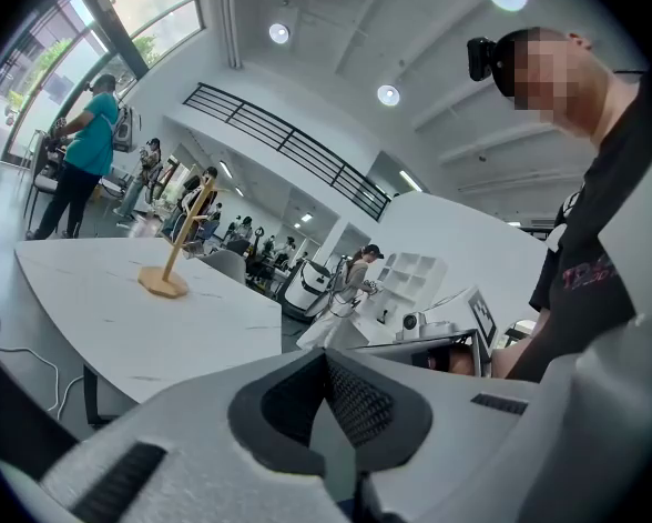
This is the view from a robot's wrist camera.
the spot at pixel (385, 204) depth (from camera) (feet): 13.6
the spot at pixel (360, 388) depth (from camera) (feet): 0.2
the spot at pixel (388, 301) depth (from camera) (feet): 7.9
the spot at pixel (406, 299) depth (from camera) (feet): 6.9
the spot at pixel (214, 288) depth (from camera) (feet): 1.9
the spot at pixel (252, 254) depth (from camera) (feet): 10.1
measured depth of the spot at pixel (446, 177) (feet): 13.6
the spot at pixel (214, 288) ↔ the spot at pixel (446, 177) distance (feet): 19.8
